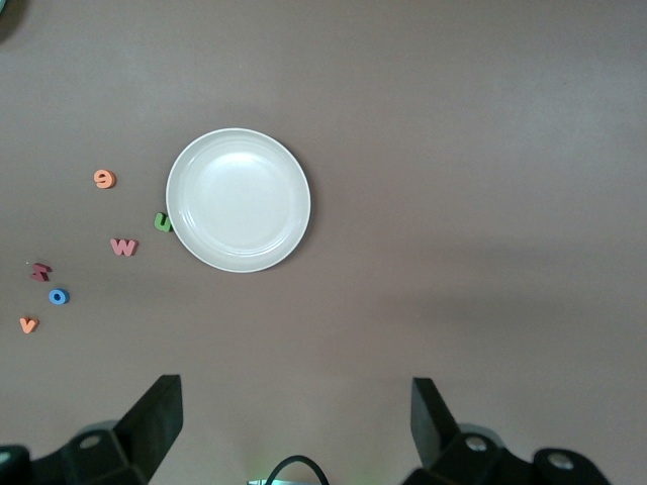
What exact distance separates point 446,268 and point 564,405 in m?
0.304

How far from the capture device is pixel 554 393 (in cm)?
61.3

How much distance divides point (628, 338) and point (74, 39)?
0.899m

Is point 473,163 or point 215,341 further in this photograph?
point 215,341

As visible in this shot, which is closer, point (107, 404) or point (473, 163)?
point (473, 163)

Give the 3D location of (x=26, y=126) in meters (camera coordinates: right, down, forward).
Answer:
(-0.418, -0.164, 0.541)

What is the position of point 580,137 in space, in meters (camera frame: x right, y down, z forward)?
(0.346, -0.144, 0.526)

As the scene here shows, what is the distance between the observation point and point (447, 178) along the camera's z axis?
543mm

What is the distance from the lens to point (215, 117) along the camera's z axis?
1.748 ft

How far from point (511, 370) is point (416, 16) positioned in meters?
0.530

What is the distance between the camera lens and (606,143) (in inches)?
20.75

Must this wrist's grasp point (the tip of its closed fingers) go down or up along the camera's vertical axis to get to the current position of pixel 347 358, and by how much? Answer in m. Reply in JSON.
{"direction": "down", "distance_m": 0.118}

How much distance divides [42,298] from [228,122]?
0.402m

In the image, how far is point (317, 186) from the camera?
0.551m

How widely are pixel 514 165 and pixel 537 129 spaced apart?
2.13 inches

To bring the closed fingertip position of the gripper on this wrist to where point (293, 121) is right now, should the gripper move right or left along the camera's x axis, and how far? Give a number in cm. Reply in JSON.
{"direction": "left", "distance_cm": 3.3}

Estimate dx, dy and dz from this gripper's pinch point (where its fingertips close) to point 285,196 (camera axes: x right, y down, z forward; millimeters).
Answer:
(-46, -127, 388)

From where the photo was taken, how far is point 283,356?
61.3 cm

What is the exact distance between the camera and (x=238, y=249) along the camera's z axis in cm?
57.2

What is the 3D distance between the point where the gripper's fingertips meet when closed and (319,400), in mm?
503

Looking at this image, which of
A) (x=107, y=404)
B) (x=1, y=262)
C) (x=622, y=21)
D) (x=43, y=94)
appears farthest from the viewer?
(x=107, y=404)

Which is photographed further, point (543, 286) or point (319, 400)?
point (319, 400)

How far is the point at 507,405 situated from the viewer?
62.0cm

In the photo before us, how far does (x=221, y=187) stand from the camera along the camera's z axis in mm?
552

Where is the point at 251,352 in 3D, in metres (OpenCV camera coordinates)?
(-0.118, 0.170, 0.613)

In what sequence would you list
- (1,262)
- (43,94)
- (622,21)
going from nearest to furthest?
(622,21) → (43,94) → (1,262)

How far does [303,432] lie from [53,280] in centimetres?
46.3
